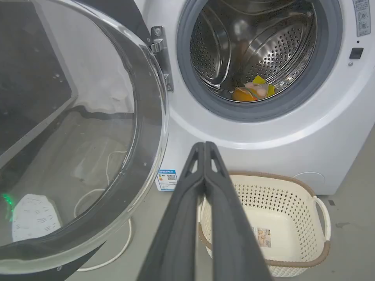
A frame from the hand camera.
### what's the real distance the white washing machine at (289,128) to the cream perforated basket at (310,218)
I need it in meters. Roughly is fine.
About 0.24 m, straight-line.

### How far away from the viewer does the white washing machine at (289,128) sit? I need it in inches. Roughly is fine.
Around 19 in.

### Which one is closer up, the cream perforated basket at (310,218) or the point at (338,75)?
The point at (338,75).

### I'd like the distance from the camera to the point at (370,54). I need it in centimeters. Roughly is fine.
The depth is 34 cm.

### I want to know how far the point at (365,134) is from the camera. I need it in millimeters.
Roughly 432 mm.

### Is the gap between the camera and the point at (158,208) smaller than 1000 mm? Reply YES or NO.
YES.

